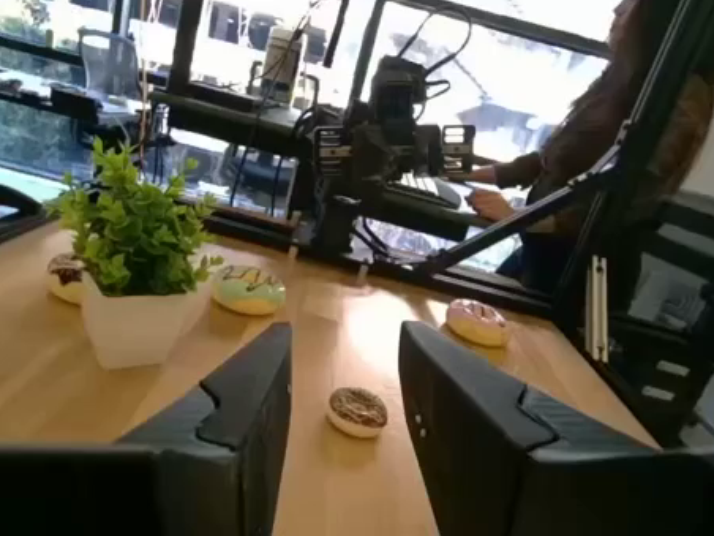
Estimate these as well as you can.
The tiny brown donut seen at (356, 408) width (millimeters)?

51 millimeters

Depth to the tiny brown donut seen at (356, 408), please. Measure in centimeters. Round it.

42 centimeters

